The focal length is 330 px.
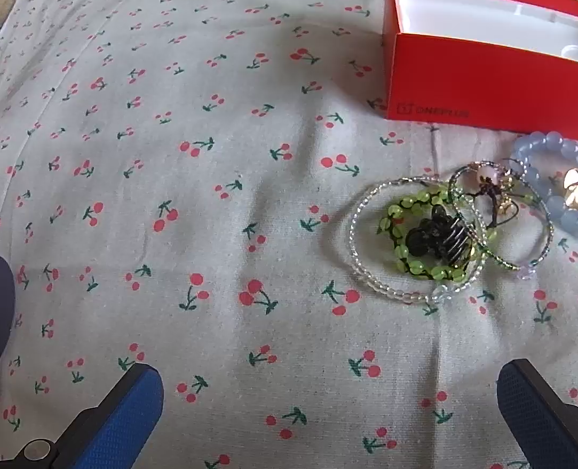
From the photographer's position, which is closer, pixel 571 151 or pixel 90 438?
pixel 90 438

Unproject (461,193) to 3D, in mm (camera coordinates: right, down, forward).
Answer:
(84, -21, 178)

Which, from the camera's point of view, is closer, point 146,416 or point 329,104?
point 146,416

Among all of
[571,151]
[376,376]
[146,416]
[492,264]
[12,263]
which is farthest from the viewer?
[12,263]

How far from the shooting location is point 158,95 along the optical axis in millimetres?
241

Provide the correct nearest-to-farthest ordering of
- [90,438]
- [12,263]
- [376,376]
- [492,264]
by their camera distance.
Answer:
[90,438]
[376,376]
[492,264]
[12,263]

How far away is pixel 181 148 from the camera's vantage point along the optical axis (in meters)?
0.21

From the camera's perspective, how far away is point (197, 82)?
0.786ft

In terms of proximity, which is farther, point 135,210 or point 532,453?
point 135,210

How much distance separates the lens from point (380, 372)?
140 mm

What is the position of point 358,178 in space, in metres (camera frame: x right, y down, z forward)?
(0.034, -0.028, 0.190)

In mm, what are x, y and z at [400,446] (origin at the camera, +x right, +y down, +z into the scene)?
(39, 78, 125)

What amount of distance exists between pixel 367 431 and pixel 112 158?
204 millimetres

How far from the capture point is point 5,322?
0.19 meters

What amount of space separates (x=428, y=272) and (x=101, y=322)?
153mm

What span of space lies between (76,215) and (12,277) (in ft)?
0.21

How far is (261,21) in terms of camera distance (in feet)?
0.88

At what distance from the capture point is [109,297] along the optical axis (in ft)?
0.58

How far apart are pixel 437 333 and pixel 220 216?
0.374 ft

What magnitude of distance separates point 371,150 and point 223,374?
0.13 meters

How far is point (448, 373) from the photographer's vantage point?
135 millimetres

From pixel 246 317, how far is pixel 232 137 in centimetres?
10.2

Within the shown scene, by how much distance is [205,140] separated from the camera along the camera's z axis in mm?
214
